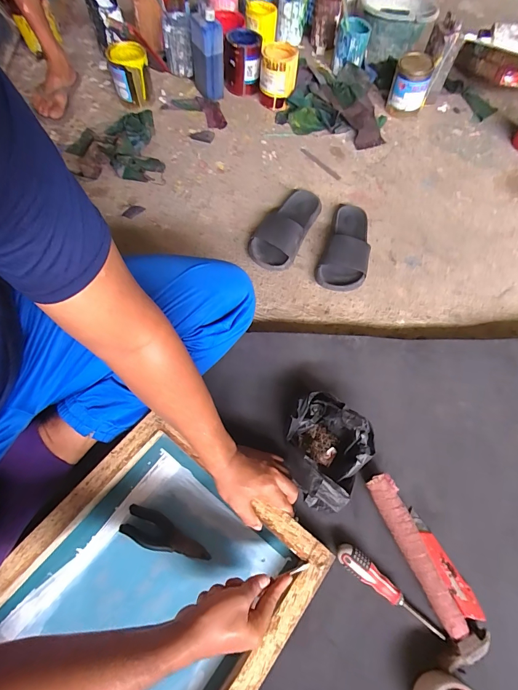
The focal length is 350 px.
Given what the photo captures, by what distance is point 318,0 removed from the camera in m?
1.132

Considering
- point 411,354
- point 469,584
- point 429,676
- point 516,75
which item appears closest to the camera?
point 429,676

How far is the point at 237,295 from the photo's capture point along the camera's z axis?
1.941 ft

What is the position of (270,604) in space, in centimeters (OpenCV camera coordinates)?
(1.5, 33.9, 45.4)

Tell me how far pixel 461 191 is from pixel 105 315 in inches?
42.12

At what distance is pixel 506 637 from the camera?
0.514 meters

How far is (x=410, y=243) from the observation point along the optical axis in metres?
0.922

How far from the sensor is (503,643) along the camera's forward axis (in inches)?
20.12

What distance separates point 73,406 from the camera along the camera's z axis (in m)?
0.551

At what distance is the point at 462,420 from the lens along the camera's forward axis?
2.169 feet

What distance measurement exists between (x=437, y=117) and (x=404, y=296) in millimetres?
753

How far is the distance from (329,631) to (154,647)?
0.281 m

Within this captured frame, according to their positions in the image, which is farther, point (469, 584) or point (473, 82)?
point (473, 82)

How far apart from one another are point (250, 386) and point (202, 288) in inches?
8.56

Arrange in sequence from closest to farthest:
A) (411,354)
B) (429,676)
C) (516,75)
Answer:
(429,676), (411,354), (516,75)

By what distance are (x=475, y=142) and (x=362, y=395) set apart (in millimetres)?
980

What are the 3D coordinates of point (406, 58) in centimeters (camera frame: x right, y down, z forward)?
(44.5, -86.7, 105.0)

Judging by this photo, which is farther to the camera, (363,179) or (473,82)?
(473,82)

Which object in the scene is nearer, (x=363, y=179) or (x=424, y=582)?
(x=424, y=582)

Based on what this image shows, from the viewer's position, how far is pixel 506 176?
103.1 centimetres

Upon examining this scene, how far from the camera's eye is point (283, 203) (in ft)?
3.055

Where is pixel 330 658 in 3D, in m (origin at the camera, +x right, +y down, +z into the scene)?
(0.103, 0.455, 0.504)

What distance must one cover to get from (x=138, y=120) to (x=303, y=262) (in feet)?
1.920
